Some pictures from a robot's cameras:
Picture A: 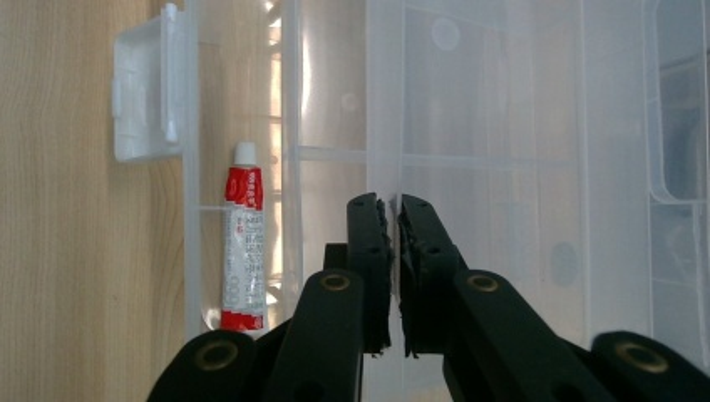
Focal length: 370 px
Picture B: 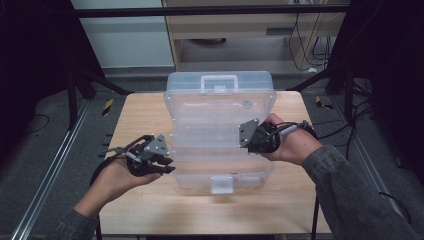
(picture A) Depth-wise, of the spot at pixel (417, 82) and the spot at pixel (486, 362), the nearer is the spot at pixel (486, 362).
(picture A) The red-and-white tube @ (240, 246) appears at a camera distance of 242 millimetres.
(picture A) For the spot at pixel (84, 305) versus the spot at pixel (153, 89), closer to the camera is the spot at pixel (153, 89).
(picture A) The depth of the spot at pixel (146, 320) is 232 millimetres.
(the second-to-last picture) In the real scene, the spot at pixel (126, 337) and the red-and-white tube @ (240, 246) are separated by 88 millimetres, point to point.
